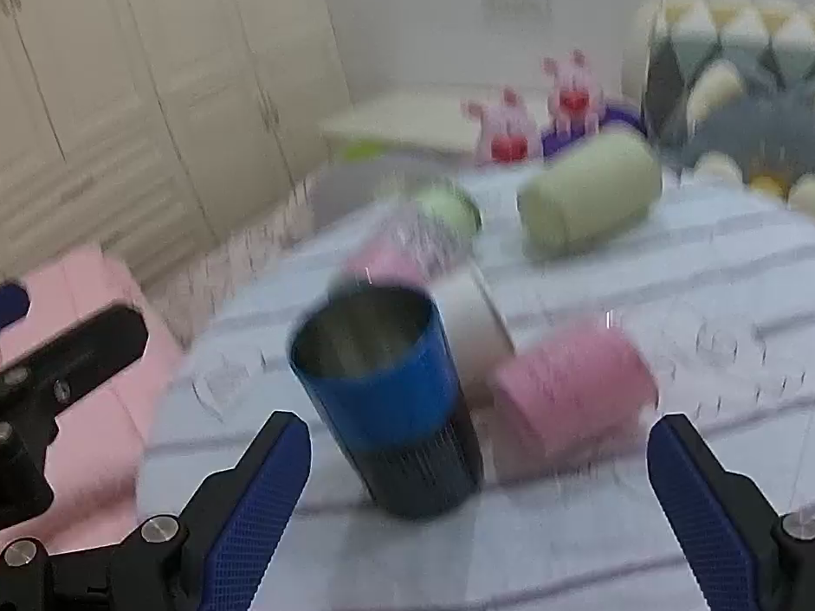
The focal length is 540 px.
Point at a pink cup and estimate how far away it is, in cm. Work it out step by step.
Position in the image: (579, 383)
Edge pixels: (511, 425), (637, 350)
Span in the image = √((637 − 511)² + (425 − 350)²) = 147 px
Actual span ≈ 7.1 cm
Depth = focal length × actual span / span in the image = 540 × 7.1 / 147 = 26.1 cm
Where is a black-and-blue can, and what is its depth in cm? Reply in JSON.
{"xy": [382, 379], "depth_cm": 19.4}
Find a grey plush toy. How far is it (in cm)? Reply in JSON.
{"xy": [805, 149], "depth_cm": 73.5}
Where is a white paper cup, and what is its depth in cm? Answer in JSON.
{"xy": [478, 340], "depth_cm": 28.5}
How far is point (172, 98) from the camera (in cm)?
157.0
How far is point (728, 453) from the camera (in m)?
0.244
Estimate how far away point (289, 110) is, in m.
1.938
